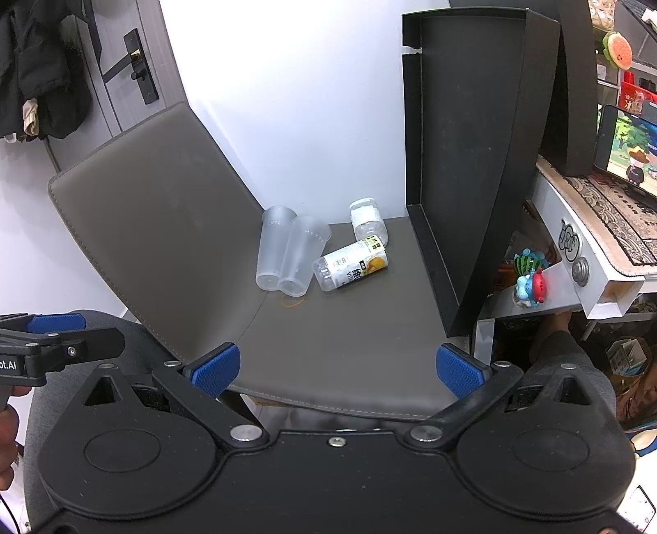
Q1. How far into the scene is the surface at (247, 116), counting from the camera? Report lengths in cm.
A1. 50.1

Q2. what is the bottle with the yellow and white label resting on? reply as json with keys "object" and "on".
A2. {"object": "bottle with yellow and white label", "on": "grey chair seat"}

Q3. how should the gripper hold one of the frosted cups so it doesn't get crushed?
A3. lightly, around its sides

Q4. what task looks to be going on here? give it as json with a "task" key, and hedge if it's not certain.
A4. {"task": "probably picking up or sorting the cups and bottles lying on the chair"}

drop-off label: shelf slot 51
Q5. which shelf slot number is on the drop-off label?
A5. slot 51

Q6. Any idea how far the surface at (267, 246) is from the surface at (363, 362)? Report lengths in cm.
A6. 28.3

